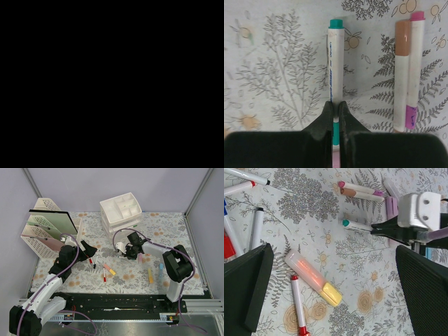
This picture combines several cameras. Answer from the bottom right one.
* **TCP lateral offset to the red-tipped marker @ 298,307 (centimeters; use signs: + is right):** -5.1
* **TCP lateral offset to the orange-and-yellow highlighter @ 313,278 (centimeters; positive means right):** -3.1
* **the orange-and-yellow highlighter @ 313,278 axial distance ahead of gripper (centimeters):** 5.6
* **the red-tipped marker @ 298,307 along-axis offset from fingertips (centimeters):** 1.7
